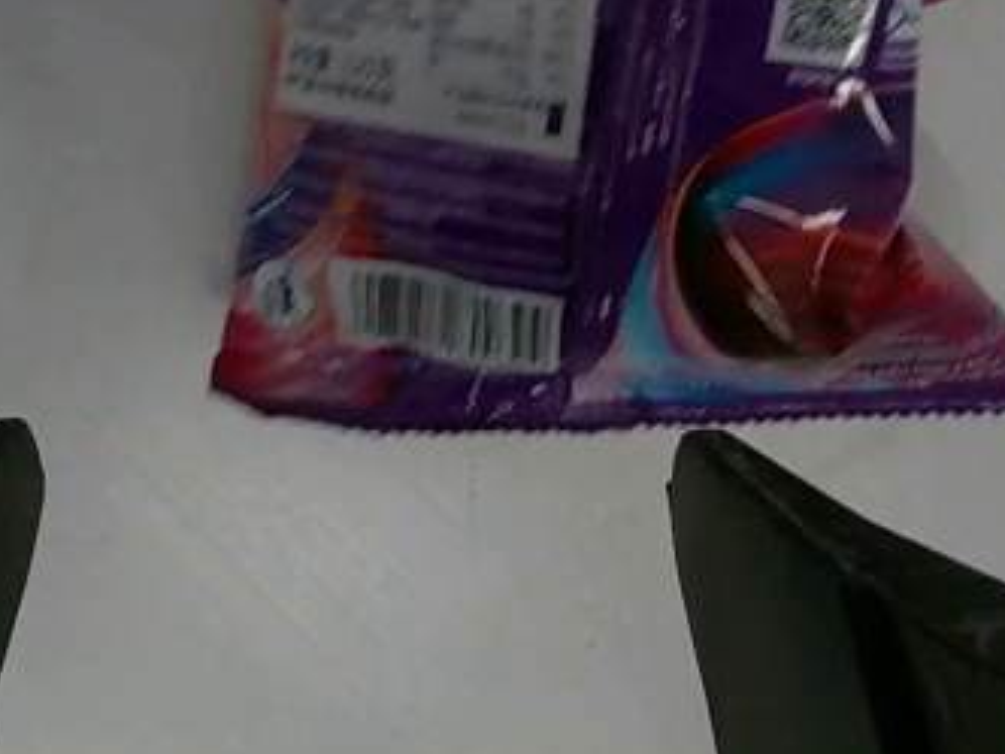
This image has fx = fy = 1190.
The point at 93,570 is 0.00 m above the table.
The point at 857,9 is 0.05 m above the table.
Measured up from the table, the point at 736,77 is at 0.05 m.
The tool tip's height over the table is 0.07 m.
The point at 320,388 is 0.02 m above the table.
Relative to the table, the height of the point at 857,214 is 0.05 m.
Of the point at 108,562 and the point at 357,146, the point at 108,562 is lower.
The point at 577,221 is 0.04 m above the table.
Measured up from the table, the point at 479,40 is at 0.03 m.
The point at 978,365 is 0.04 m above the table.
